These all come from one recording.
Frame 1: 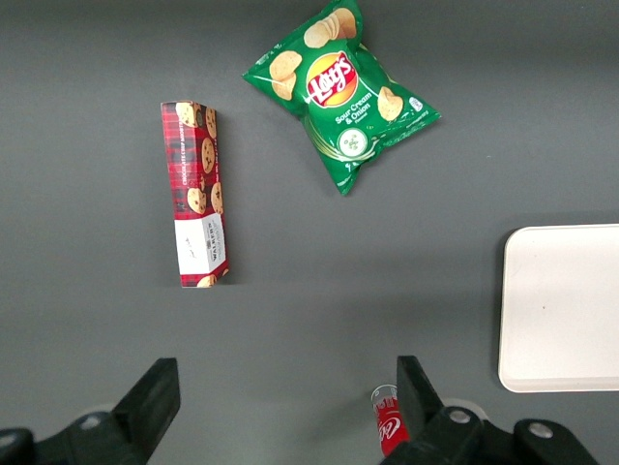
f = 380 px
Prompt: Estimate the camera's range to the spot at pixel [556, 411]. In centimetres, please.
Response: 60.7 cm

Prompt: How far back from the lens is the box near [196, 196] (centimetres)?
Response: 47.0 cm

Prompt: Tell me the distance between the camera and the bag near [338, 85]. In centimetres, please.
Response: 44.8 cm

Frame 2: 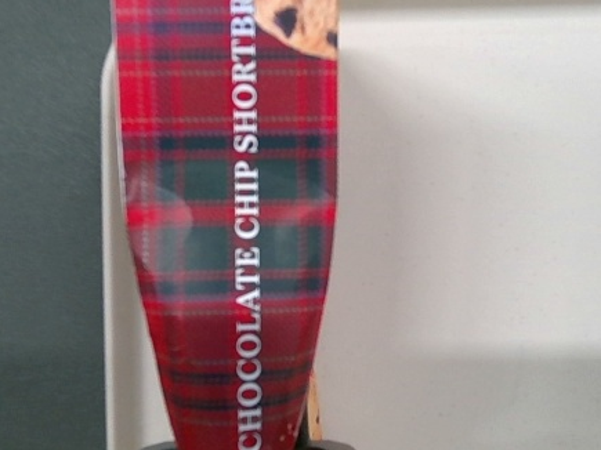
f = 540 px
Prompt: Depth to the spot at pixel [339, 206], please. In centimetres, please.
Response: 20.0 cm

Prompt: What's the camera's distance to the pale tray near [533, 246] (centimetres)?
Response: 19.7 cm

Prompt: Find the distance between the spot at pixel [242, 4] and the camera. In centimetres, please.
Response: 8.4 cm

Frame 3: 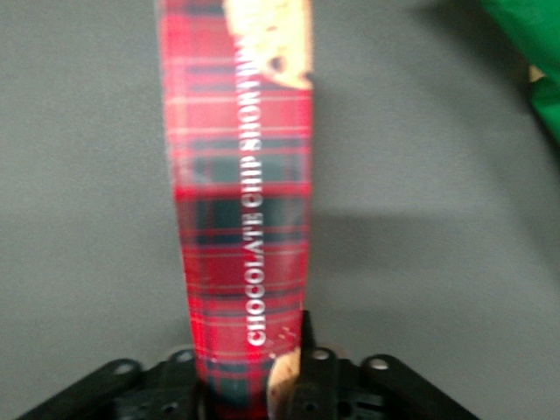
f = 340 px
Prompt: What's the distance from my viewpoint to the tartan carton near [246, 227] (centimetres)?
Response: 8.5 cm

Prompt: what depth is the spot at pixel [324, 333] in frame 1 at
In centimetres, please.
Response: 58.9 cm

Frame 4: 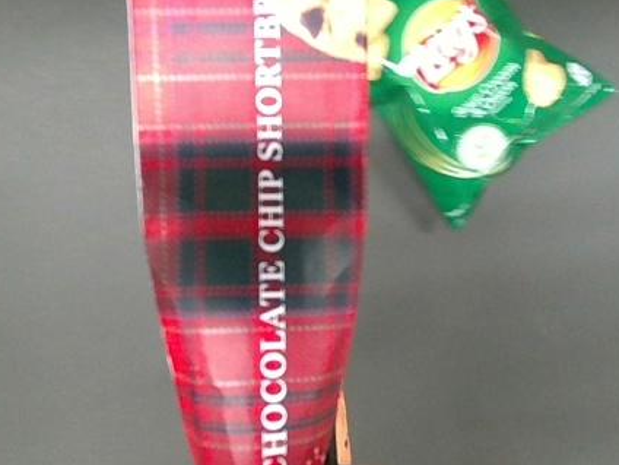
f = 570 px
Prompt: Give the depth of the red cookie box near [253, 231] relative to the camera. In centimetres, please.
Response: 8.0 cm

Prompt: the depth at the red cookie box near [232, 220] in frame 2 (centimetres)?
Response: 8.7 cm

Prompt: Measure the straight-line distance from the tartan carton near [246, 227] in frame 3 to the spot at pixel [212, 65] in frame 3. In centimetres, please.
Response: 3.9 cm

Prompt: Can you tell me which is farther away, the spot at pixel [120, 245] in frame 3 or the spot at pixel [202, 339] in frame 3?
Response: The spot at pixel [120, 245] in frame 3

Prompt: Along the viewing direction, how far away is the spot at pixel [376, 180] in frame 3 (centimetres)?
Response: 17.7 cm

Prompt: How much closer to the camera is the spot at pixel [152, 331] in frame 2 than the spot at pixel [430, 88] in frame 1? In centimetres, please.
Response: 42.7 cm

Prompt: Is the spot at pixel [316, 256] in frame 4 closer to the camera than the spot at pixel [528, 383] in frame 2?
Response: Yes

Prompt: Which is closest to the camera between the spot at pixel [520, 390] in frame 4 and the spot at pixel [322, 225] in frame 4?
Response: The spot at pixel [322, 225] in frame 4

